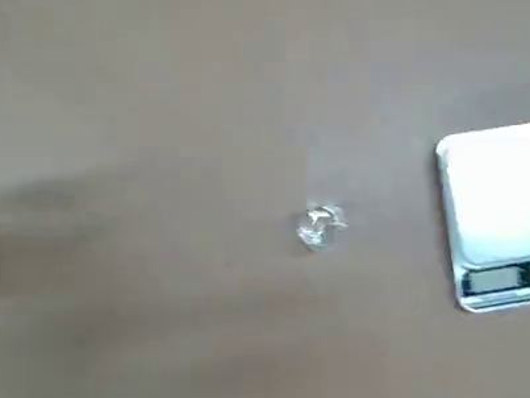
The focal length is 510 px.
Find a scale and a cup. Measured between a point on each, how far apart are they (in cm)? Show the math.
Scale: at (512, 216), depth ≈ 56.6 cm
Cup: at (318, 227), depth ≈ 59.5 cm
Offset in the image plane ≈ 21.6 cm
Depth offset = 59.5 - 56.6 = 2.9 cm
Straight-line distance = √(offset in the image plane² + depth offset²) = √(21.6² + 2.9²) = 21.8 cm
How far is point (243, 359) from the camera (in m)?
0.603
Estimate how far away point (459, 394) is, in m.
0.604
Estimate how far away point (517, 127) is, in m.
0.566
